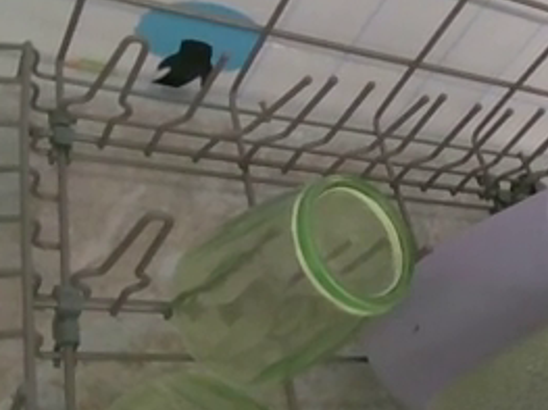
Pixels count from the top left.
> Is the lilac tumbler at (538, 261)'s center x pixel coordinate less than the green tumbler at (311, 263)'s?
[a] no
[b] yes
a
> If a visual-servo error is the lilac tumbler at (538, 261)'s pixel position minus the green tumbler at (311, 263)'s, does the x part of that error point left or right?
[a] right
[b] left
a
